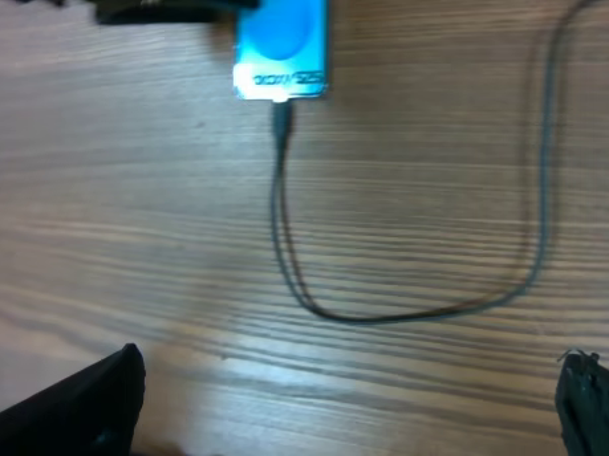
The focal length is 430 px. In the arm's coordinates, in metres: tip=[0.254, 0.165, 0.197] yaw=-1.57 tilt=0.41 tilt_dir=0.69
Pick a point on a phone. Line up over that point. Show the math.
Phone: at (280, 60)
Going straight down, the gripper lands at: (433, 234)
Error right in the picture ≈ -0.109 m
Error up in the picture ≈ 0.120 m
Picture right, in the arm's axes = (cos(yaw), sin(yaw)) = (cos(-1.57), sin(-1.57)) = (0.001, -1.000)
Picture up, in the arm's axes = (-sin(yaw), cos(yaw)) = (1.000, 0.001)
Move = error right × picture right + error up × picture up = -0.109 × (0.001, -1.000) + 0.120 × (1.000, 0.001) = (0.120, 0.109) m
Target = tip + move = (0.254, 0.165) + (0.120, 0.109) = (0.374, 0.274) m
Length of the move = √(0.120² + 0.109²) = 0.162 m
Already lined up (within 0.02 m)? 0.162 ≥ 0.02, so no
